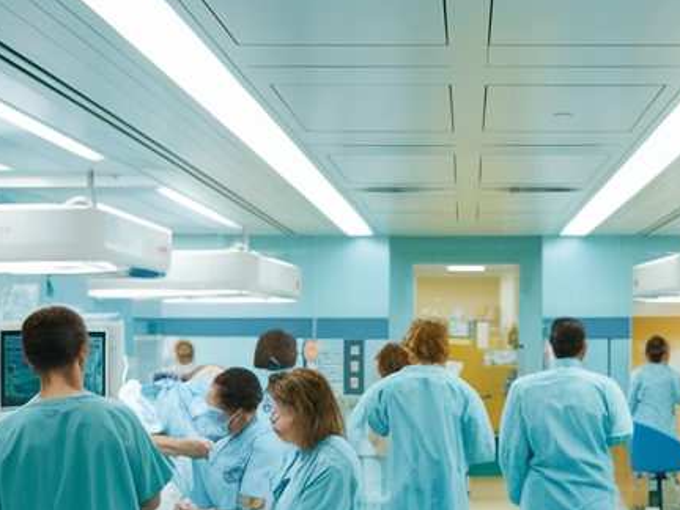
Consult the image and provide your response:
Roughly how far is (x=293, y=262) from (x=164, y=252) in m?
4.64

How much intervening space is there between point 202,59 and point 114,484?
6.30 ft

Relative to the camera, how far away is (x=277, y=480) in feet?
13.3

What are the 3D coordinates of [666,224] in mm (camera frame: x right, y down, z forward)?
(2749, -261, 9427)

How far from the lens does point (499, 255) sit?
445 inches

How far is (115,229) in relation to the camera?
5.59 meters

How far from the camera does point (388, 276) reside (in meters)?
10.7

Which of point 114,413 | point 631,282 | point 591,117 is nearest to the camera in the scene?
point 114,413

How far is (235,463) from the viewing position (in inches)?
177

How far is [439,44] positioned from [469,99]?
92cm

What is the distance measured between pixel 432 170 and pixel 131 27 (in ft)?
10.7

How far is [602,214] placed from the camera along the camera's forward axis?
8825 mm

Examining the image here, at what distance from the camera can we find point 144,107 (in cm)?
511

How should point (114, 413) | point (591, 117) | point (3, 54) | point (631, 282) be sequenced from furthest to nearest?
1. point (631, 282)
2. point (591, 117)
3. point (3, 54)
4. point (114, 413)

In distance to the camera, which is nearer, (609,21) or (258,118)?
(609,21)

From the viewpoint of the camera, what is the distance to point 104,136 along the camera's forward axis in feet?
18.9

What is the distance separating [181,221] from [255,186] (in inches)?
93.0

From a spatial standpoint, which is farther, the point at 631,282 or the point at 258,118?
the point at 631,282

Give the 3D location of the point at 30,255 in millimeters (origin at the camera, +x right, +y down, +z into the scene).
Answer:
(-1390, 17, 5424)

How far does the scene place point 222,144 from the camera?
5.97 m

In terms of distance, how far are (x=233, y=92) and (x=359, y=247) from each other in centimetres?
587

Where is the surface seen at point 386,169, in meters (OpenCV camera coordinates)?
(0.29, -0.50, 6.91)
